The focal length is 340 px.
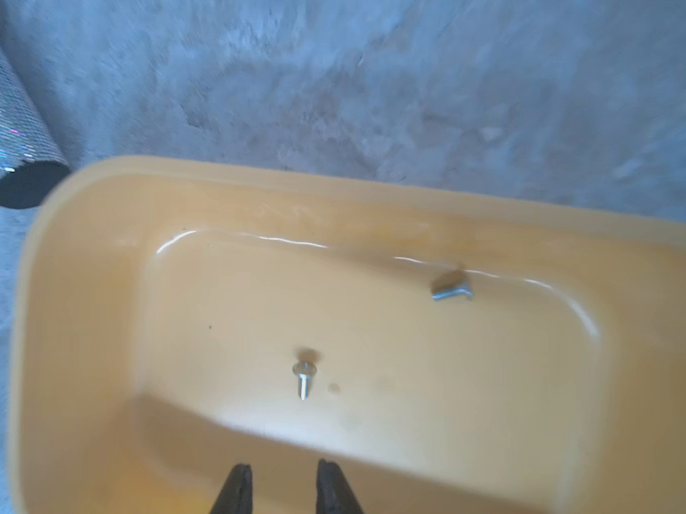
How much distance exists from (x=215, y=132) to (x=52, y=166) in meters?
0.088

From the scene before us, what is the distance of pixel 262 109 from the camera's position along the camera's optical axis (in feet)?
0.558

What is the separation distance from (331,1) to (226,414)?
197mm

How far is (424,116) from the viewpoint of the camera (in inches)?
6.57

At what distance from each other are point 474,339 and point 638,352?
6.2 centimetres

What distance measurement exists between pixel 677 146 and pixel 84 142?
27.8 cm

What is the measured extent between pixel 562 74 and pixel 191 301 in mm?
192

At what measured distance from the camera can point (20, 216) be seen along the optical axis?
177mm

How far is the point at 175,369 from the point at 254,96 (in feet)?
0.462

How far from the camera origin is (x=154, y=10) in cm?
17.1

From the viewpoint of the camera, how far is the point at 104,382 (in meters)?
0.155

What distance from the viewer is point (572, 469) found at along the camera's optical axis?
0.163 meters

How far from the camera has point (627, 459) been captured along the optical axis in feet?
0.531

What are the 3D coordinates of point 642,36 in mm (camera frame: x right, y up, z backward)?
(114, 79, -164)

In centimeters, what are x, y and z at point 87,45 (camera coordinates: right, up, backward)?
(-14.1, 10.9, -17.3)

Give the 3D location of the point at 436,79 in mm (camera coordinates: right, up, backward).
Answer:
(39, 72, -166)

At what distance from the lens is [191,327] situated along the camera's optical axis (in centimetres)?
17.0

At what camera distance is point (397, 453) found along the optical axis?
16.5 cm
